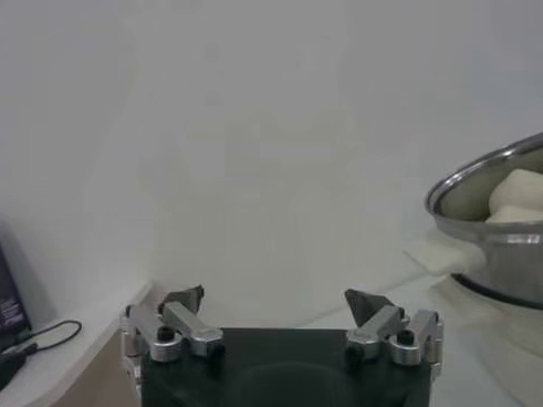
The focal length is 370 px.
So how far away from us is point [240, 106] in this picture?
Maybe 69 cm.
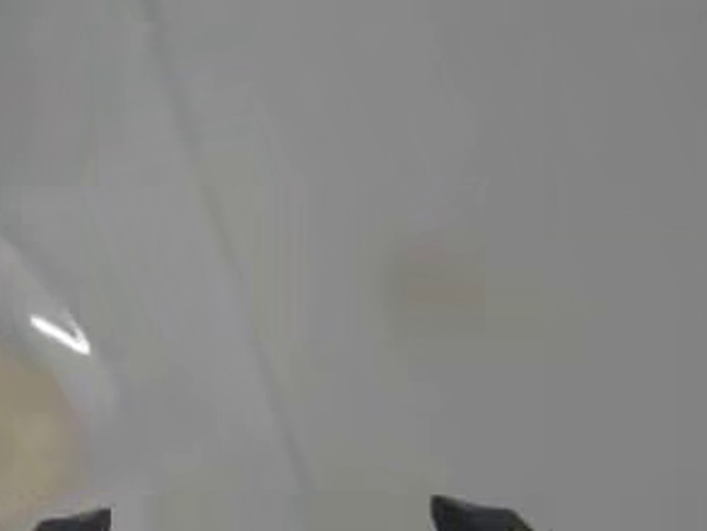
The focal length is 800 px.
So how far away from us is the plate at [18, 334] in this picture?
Maybe 38 cm.
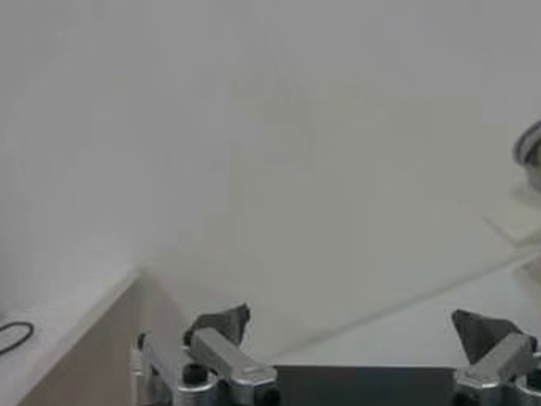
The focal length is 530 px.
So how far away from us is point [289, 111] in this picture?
Maybe 70 cm.
